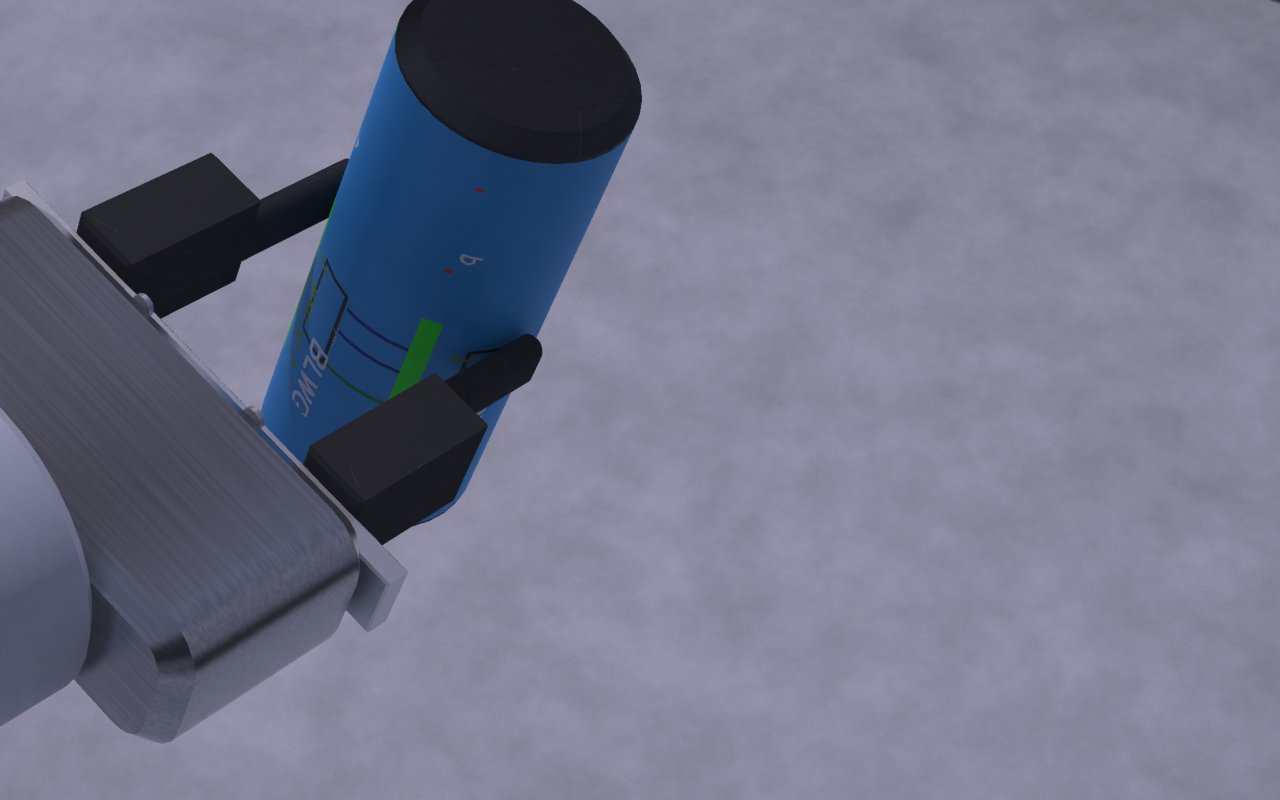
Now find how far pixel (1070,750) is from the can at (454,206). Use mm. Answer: ~947 millimeters
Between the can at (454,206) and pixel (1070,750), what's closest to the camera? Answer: the can at (454,206)
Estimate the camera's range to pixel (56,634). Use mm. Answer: ~457 millimeters
